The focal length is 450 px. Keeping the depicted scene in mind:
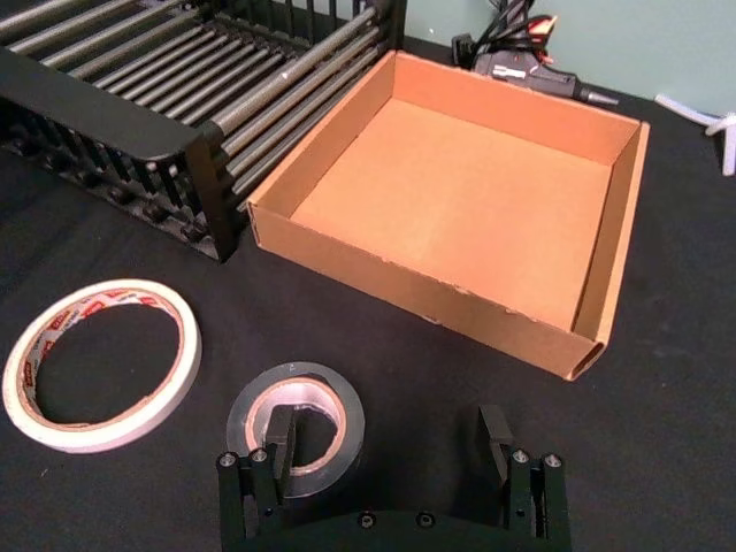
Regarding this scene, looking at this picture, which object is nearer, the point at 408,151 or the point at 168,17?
the point at 408,151

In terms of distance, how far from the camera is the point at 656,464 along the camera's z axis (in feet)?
0.70

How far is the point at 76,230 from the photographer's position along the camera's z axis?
0.29 meters

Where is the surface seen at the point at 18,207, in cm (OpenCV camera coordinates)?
(-23.9, -5.1, 30.5)

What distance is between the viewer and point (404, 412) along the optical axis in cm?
22.6

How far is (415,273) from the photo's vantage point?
232 millimetres

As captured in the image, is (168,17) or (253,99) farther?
(168,17)

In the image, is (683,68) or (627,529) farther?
(683,68)

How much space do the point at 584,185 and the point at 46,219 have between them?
14.84 inches

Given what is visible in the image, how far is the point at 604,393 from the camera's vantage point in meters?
0.23

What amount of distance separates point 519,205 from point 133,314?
25.7 cm

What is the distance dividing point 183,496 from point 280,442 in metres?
0.07

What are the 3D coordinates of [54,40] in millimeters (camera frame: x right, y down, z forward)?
(-232, -178, 330)

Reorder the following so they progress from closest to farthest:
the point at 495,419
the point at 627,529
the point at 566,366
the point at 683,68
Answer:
the point at 495,419, the point at 627,529, the point at 566,366, the point at 683,68

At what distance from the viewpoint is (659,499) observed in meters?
0.20

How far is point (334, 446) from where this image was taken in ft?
0.65

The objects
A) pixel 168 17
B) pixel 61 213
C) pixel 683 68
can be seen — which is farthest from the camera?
pixel 168 17

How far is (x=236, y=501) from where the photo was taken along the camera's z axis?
144 mm

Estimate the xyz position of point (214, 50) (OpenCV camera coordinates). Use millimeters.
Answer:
(-145, -217, 418)

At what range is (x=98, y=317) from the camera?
25.4cm

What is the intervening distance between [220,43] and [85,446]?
37.1 centimetres

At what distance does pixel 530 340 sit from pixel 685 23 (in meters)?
0.31

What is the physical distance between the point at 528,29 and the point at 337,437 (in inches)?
14.08
